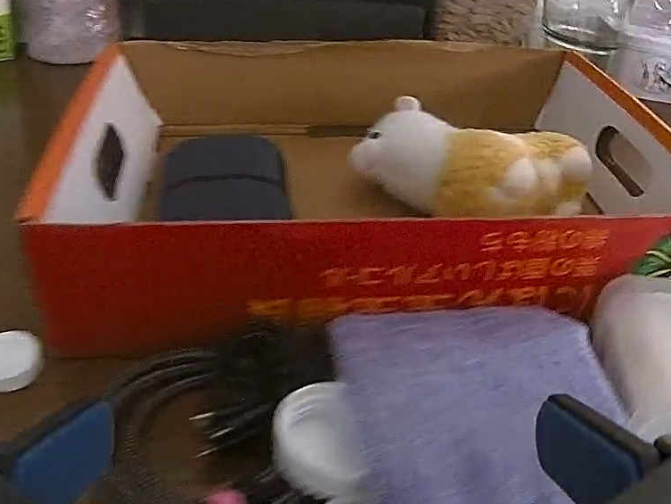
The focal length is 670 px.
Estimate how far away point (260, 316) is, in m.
0.270
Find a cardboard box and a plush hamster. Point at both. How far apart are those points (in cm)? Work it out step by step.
Cardboard box: at (120, 285), depth ≈ 25.4 cm
Plush hamster: at (443, 169), depth ≈ 34.5 cm
Gap in the image plane ≈ 15.3 cm
Depth gap = 34.5 - 25.4 = 9.1 cm
Straight-line distance = √(gap in the image plane² + depth gap²) = √(15.3² + 9.1²) = 17.8 cm
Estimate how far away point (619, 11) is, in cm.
60.7
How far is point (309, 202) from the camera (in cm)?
39.4
